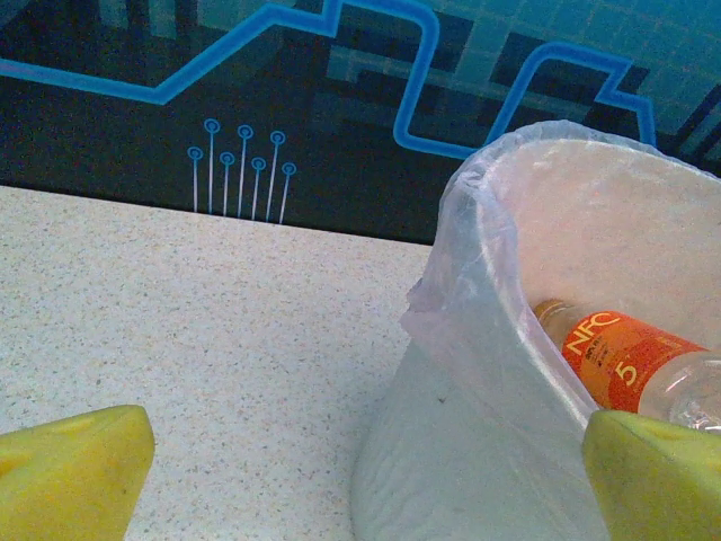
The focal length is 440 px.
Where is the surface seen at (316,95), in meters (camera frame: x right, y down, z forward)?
(-0.048, -0.189, 0.474)

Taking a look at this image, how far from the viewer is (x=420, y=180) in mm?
563

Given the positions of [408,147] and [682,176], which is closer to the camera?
[682,176]

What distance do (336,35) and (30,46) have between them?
0.966 ft

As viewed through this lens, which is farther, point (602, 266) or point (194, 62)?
point (194, 62)

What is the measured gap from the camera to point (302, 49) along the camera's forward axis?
43.9 centimetres

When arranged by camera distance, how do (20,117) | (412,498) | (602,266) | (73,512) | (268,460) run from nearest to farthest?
(73,512) < (412,498) < (602,266) < (268,460) < (20,117)

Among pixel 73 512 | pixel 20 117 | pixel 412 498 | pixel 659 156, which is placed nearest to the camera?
pixel 73 512

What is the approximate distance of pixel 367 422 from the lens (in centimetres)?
42.8

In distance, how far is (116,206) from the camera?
1.766 ft

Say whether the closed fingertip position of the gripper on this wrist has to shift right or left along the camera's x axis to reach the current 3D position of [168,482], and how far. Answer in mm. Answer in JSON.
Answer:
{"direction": "left", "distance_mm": 156}

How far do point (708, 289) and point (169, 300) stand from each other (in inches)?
18.66

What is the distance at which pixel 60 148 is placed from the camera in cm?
49.5

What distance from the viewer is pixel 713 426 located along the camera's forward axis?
22.2 cm

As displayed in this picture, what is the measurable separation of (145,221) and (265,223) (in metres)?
0.145

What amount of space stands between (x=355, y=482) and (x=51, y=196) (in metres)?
0.481

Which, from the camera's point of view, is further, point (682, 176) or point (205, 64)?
point (205, 64)

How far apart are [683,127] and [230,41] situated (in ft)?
1.765

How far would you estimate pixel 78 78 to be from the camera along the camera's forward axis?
443 millimetres

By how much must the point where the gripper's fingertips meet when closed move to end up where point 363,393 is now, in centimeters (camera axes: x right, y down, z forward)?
(0.2, 9.2, 35.5)

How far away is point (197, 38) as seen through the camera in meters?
0.425

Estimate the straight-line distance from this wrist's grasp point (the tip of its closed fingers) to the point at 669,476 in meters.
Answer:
0.053

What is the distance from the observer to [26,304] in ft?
1.387

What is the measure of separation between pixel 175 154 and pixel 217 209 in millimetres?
87

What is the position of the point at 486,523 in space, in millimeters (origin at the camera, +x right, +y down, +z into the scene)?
(56, 113, 194)

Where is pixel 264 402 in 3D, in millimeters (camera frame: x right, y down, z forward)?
(-91, 126, 416)

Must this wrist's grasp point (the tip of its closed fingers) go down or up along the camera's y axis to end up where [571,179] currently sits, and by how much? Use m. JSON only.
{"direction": "up", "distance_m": 0.092}
